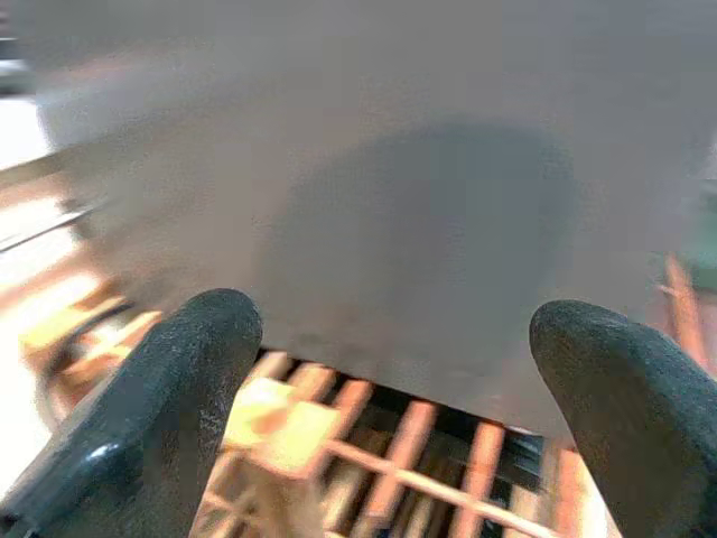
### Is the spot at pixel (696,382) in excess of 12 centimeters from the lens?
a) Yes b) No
b)

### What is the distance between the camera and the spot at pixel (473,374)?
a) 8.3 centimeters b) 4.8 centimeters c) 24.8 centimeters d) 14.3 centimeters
c)

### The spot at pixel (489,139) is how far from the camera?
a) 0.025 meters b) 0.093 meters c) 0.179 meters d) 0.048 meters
c)

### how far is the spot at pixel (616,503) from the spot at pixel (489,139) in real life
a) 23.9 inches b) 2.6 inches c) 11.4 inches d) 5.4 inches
d)

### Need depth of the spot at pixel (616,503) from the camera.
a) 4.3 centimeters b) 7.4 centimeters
b)

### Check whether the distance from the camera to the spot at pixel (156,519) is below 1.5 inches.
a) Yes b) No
b)

